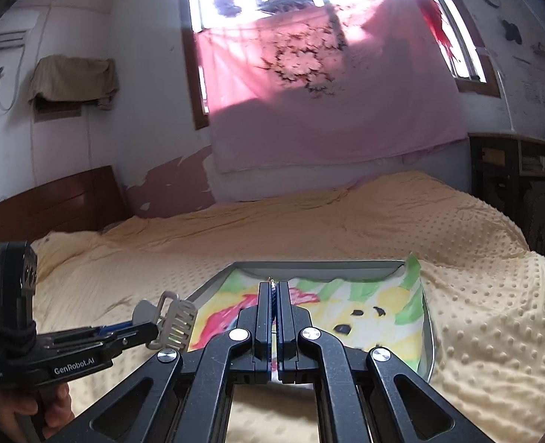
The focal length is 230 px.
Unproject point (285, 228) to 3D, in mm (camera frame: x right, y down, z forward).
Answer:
(47, 26, 845)

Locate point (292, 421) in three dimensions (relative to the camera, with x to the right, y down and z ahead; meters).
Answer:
(0.019, 0.174, 0.142)

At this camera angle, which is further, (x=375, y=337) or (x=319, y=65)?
(x=319, y=65)

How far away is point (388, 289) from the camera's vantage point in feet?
1.021

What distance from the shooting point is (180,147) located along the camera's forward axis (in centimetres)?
129.8

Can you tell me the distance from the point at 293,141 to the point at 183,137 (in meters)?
0.686

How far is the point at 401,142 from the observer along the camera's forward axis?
89.0 cm

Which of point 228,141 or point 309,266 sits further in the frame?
point 228,141

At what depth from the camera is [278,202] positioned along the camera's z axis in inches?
43.42

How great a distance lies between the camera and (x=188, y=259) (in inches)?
23.50

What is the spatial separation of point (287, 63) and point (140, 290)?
3.801 ft

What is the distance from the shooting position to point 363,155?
0.977 metres

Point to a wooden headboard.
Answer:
[43,206]

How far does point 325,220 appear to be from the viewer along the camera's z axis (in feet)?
2.789

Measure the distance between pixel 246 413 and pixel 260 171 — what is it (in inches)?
44.18

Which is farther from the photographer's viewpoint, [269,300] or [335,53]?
[335,53]

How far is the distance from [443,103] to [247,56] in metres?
1.028

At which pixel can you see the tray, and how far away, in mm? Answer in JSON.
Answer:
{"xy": [429, 337], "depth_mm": 174}

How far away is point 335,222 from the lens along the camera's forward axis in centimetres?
80.4
